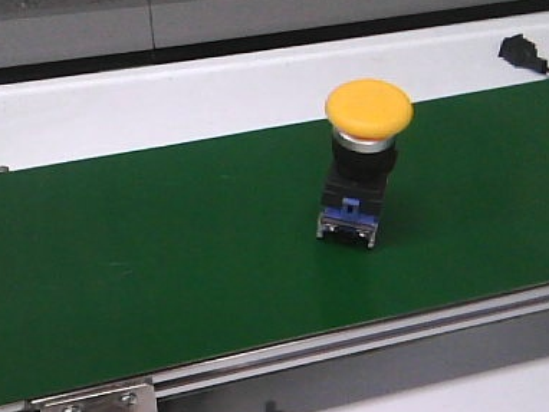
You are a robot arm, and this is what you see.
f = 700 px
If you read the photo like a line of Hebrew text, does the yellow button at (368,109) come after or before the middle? before
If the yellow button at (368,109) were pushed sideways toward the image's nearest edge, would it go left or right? right
